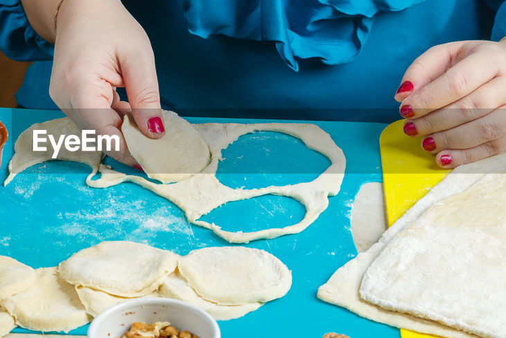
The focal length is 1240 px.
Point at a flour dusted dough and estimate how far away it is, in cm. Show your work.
Location: (206, 182)
Opposite edges: (10, 161), (339, 185)
Apparent size = √((339 - 10)² + (185 - 161)²) = 330 px
Real size ≈ 26.4 cm
Distance from the camera = focal length · real size / apparent size = 1240 · 26.4 / 330 = 99.2 cm
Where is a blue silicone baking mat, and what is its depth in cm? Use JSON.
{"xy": [143, 215], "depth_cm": 96.4}
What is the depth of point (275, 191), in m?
0.99
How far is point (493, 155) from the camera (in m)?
1.02
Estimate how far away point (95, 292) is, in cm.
86.9
